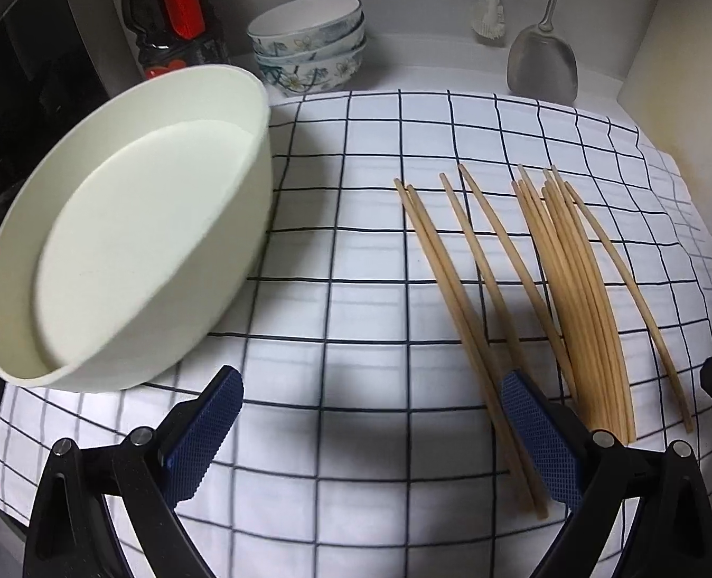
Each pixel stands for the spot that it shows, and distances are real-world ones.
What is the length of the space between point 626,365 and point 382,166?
0.784ft

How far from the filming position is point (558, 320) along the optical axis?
179 mm

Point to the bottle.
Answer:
(173, 15)

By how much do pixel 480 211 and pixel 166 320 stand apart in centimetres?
21.2

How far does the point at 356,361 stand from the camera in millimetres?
179

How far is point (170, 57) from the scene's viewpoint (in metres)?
0.222

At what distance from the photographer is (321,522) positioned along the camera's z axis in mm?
137

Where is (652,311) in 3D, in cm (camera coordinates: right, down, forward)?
(23.0, 2.0, 17.3)

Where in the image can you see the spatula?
(541, 65)

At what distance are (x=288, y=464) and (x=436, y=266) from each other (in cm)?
14.6

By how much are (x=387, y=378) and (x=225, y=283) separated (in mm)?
102

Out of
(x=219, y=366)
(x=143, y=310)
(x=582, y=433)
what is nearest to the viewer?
(x=582, y=433)

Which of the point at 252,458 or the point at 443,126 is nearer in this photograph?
the point at 252,458

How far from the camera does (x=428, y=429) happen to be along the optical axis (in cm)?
15.9

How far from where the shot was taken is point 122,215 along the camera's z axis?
0.215 m

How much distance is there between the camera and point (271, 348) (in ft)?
0.602

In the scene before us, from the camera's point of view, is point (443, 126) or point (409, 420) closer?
point (409, 420)

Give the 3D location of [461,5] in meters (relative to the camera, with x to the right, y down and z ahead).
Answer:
(0.121, -0.338, 0.260)

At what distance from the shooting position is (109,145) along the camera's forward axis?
24.7 centimetres
